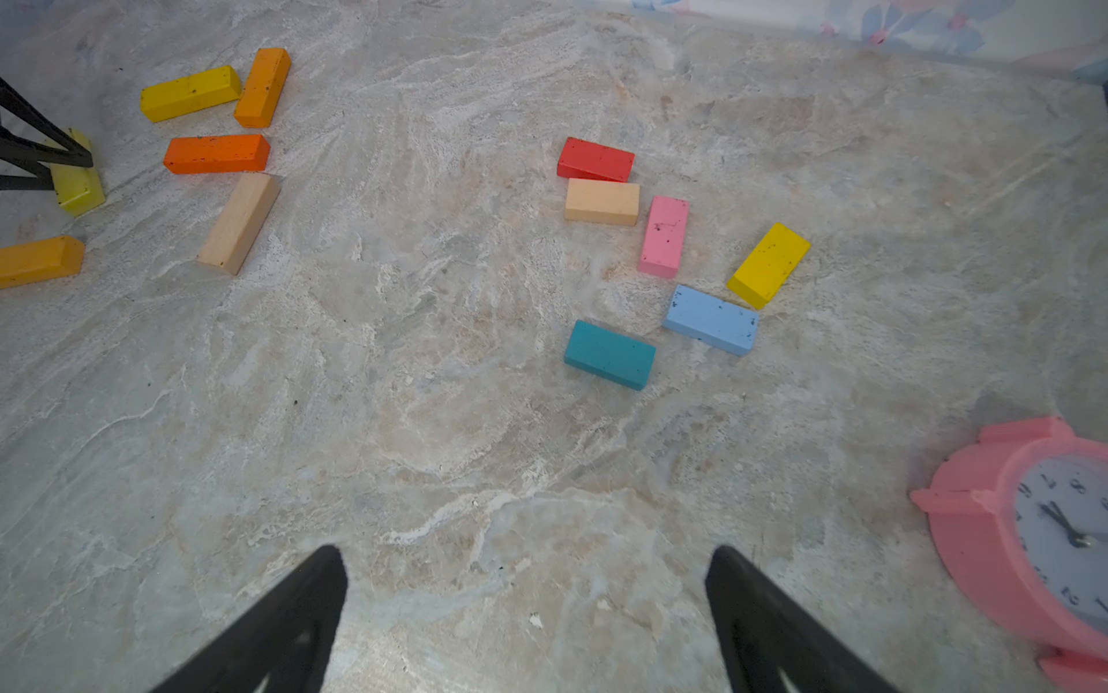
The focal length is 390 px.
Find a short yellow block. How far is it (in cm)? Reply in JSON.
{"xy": [771, 263], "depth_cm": 29.4}
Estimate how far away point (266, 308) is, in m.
0.32
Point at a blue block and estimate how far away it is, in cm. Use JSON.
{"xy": [602, 352], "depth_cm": 28.0}
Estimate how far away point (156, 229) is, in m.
0.35
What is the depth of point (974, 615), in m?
0.23
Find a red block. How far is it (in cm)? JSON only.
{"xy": [586, 160], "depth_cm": 33.6}
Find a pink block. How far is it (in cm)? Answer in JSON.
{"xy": [663, 241], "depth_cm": 30.6}
